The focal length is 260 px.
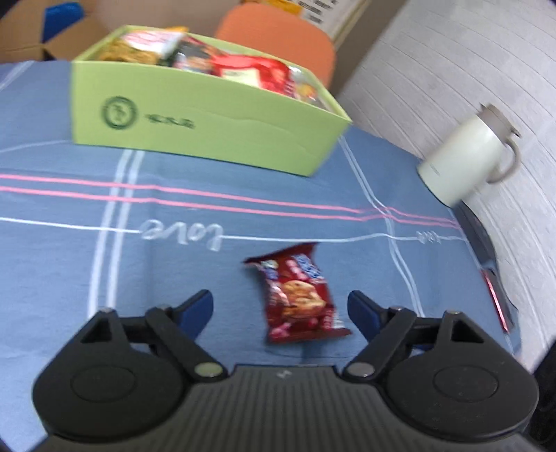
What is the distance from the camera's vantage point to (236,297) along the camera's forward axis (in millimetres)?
183

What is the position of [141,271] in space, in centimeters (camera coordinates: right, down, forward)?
(-10.1, 2.8, 15.9)

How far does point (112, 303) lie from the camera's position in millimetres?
136

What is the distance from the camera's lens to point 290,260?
193 mm

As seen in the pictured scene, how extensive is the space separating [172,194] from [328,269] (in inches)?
6.21

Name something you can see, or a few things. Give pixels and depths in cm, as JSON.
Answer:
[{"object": "green snack box", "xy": [208, 138], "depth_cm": 23.3}, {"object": "red cookie packet", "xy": [298, 296], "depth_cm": 17.6}]

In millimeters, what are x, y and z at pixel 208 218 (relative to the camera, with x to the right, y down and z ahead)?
(-67, -11, 213)

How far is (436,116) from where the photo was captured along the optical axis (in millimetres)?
627

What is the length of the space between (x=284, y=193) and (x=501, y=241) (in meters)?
0.543

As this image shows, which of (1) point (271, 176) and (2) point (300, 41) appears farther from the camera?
(2) point (300, 41)

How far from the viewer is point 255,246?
219mm

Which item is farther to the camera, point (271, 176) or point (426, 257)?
point (426, 257)

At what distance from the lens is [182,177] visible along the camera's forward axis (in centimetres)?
22.4

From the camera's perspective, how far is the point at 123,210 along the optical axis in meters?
0.177

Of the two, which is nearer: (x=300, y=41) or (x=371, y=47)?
(x=300, y=41)

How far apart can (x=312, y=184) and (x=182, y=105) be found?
0.579 feet

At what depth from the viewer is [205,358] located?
64 mm

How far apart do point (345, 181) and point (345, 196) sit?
34 mm
